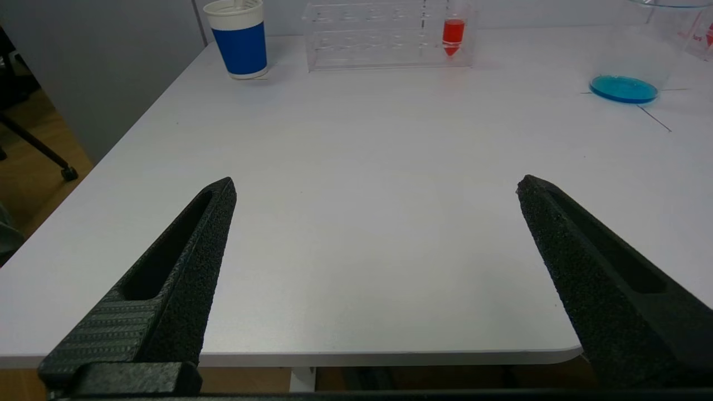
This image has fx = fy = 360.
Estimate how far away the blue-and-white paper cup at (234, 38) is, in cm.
48.8
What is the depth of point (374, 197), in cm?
31.2
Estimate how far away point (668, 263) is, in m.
0.246
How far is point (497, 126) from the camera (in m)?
0.385
